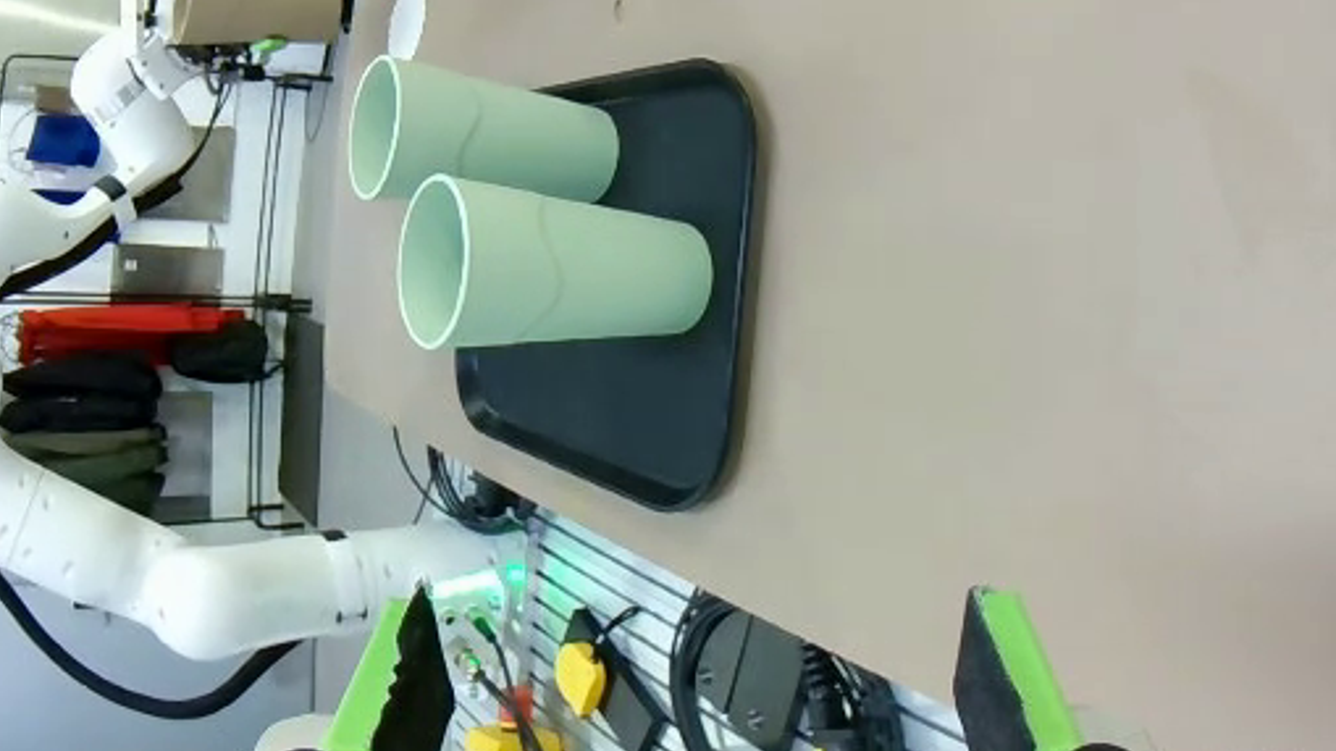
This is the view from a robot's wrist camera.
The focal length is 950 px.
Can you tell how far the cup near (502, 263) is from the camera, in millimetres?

In this image, the depth of the cup near (502, 263) is roughly 442 mm.

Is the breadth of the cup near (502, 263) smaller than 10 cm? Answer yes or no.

yes

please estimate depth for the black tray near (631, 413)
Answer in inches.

The estimated depth of the black tray near (631, 413) from the camera is 23.6 in.

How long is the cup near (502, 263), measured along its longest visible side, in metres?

The estimate for the length of the cup near (502, 263) is 0.173 m.

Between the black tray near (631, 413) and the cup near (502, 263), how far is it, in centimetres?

Measured in 3D, the distance from the cup near (502, 263) to the black tray near (631, 413) is 18.4 cm.

